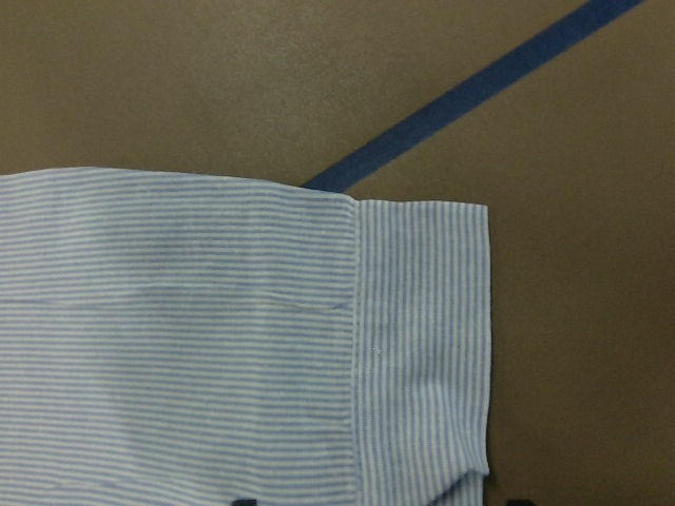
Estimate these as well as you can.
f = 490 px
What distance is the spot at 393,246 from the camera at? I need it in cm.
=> 16.4 cm
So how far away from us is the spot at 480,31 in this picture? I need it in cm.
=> 16.9 cm
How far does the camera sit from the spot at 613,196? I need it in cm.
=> 15.7 cm
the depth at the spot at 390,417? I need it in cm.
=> 15.7 cm
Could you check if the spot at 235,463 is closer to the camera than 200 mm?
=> Yes
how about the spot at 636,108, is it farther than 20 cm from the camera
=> No
